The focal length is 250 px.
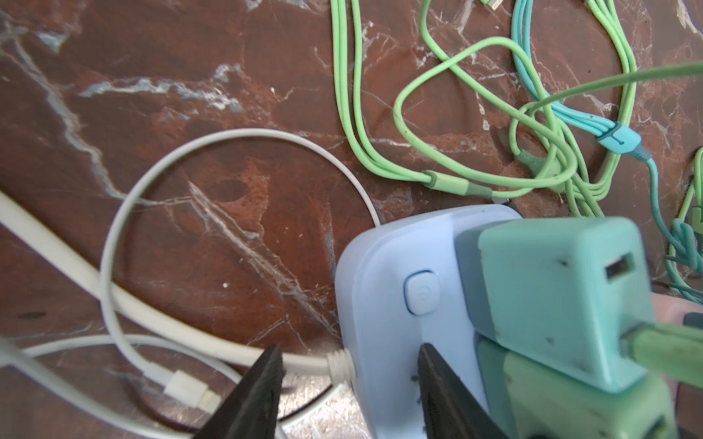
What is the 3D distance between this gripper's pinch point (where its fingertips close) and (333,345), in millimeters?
28

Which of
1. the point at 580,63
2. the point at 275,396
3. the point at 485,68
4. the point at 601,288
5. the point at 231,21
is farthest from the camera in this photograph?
the point at 580,63

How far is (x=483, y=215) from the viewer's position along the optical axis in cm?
10.2

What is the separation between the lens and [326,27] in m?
0.124

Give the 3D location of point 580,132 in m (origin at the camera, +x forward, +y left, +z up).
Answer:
(0.183, -0.171, 0.060)

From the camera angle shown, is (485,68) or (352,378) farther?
(485,68)

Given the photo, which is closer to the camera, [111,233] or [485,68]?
[111,233]

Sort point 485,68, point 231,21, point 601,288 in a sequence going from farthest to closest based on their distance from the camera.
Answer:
point 485,68, point 231,21, point 601,288

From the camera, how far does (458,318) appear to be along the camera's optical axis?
10.1 centimetres

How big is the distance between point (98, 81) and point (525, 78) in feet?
0.729

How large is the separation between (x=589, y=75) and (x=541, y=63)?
0.172 feet

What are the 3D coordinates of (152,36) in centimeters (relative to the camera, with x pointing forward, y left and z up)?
(10.1, 8.1, 6.9)

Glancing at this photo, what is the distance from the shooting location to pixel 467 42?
15.2 cm

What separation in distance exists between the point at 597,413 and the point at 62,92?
198 mm

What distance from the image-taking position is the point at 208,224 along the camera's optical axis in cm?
10.5

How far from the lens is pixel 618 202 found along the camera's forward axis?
196 millimetres

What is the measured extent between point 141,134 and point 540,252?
0.478 ft

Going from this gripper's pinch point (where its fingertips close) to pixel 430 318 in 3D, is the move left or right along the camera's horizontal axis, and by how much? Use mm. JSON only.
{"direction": "right", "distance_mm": 32}

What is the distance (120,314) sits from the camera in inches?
3.70

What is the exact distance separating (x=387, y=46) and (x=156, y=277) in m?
0.152

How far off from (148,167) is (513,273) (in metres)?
0.139

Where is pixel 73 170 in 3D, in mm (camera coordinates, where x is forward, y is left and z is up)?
(92, 103, 17)

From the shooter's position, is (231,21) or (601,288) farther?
(231,21)

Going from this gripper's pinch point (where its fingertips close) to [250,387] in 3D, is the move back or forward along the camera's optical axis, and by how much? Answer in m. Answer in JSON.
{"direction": "back", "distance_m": 0.023}

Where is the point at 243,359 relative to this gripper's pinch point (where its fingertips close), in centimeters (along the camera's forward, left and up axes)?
(0.8, 4.4, -0.4)

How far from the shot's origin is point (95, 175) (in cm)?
9.4

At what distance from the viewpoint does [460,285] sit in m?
0.101
